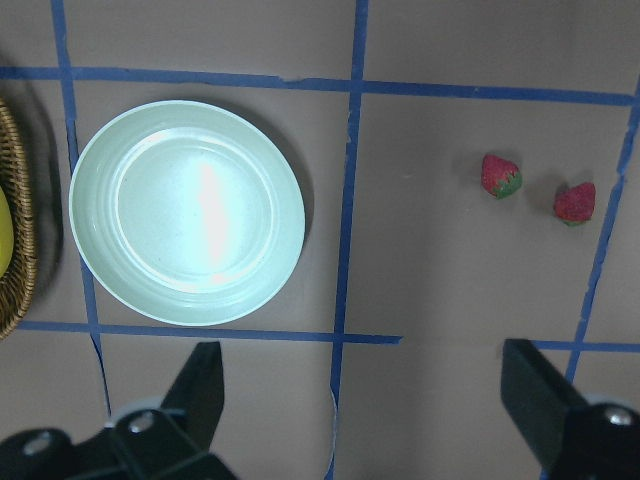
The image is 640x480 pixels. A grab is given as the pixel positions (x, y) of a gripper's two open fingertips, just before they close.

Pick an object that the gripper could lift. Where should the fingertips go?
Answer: [[535, 209], [601, 190]]

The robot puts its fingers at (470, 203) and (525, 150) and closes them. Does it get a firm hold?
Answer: Yes

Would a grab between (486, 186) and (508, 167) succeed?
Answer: No

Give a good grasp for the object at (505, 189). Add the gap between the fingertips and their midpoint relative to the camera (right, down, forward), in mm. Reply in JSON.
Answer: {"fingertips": [[480, 202], [513, 149]], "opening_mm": 52, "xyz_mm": [146, -54, 404]}

